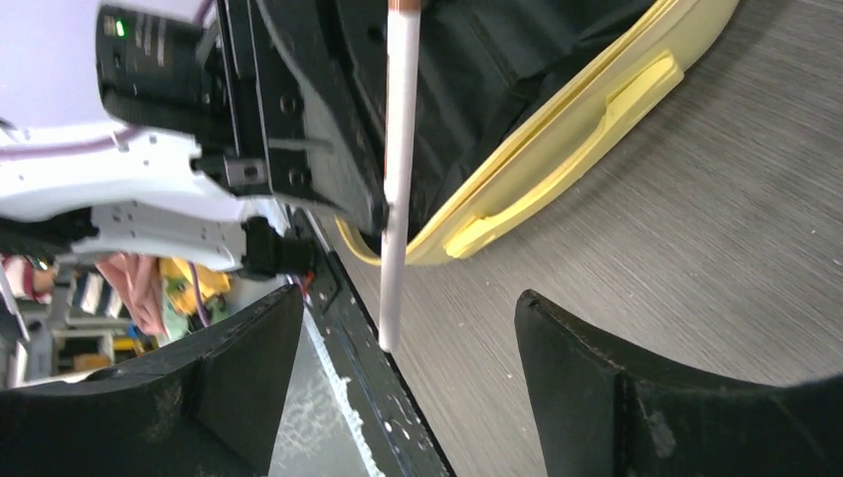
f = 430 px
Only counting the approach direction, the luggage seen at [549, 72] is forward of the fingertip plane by 11.4 inches.
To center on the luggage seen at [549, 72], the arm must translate right.
